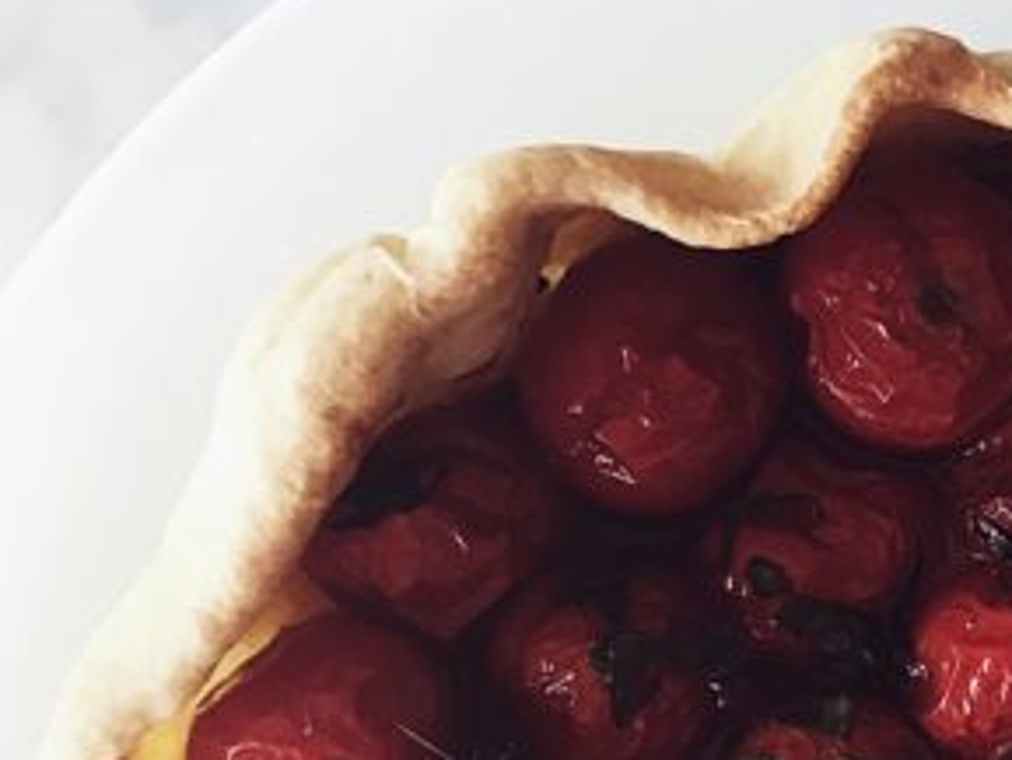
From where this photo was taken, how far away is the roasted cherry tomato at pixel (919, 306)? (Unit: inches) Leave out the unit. 21.4
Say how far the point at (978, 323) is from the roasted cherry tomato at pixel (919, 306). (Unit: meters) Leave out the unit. 0.008
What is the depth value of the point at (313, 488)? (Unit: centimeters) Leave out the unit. 52.8
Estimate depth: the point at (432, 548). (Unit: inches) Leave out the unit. 21.5
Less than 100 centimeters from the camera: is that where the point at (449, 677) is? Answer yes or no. yes
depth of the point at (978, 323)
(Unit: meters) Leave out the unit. 0.548
